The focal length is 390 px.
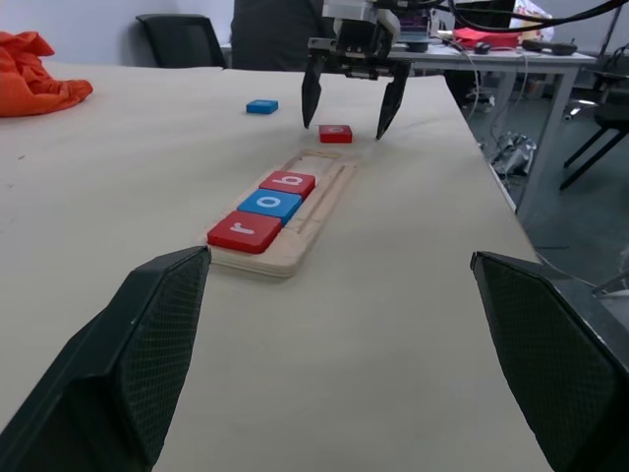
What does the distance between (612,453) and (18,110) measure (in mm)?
534

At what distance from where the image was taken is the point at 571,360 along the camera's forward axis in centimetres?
6.4

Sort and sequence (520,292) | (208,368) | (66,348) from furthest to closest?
1. (208,368)
2. (520,292)
3. (66,348)

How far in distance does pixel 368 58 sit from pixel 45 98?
35.1 centimetres

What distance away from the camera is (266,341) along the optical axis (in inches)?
5.65

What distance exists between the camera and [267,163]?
30.8 centimetres

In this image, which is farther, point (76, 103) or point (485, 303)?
point (76, 103)

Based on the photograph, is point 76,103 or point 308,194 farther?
point 76,103

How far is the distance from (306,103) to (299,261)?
229 millimetres

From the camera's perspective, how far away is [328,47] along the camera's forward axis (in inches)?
13.49

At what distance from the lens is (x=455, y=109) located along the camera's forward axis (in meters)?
0.47

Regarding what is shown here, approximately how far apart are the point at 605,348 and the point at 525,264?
1.12 inches

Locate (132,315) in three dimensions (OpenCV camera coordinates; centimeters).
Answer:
(-3.0, 1.3, 6.3)

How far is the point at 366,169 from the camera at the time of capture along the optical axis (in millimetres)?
301

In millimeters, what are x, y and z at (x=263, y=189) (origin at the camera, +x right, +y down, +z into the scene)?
(-31, -30, 239)

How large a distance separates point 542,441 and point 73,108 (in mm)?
541

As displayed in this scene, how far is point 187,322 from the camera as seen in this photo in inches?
3.31

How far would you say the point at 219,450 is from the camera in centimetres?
9.8

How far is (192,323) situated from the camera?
89 millimetres

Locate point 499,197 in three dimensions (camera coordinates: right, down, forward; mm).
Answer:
(128, -28, 265)

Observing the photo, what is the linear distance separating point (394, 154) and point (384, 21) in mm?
116

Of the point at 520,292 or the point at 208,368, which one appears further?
the point at 208,368

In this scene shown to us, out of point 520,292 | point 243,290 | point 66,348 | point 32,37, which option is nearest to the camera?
point 66,348
